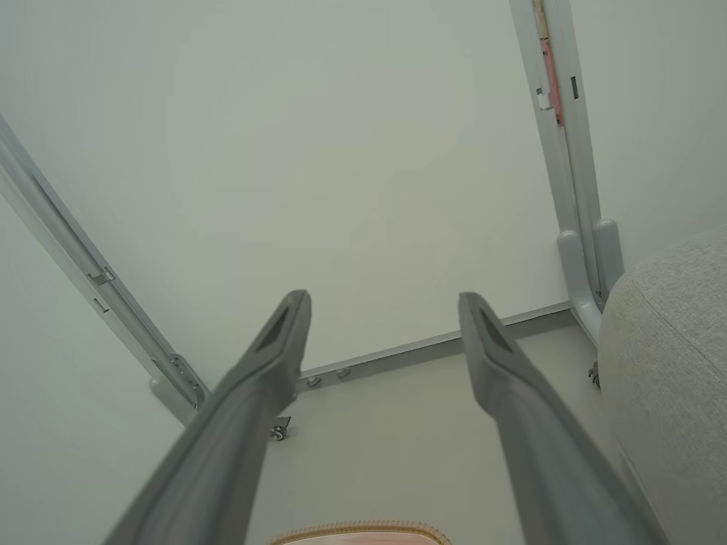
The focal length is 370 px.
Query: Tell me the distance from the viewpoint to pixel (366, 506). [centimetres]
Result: 64.3 centimetres
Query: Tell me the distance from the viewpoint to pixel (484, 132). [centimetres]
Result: 63.8 centimetres
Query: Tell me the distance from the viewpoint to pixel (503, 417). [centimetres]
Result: 7.9 centimetres
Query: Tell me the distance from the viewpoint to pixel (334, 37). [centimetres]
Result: 60.2 centimetres
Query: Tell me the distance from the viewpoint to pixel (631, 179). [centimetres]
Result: 63.7 centimetres
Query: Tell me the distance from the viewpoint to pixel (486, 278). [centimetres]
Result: 75.9 centimetres
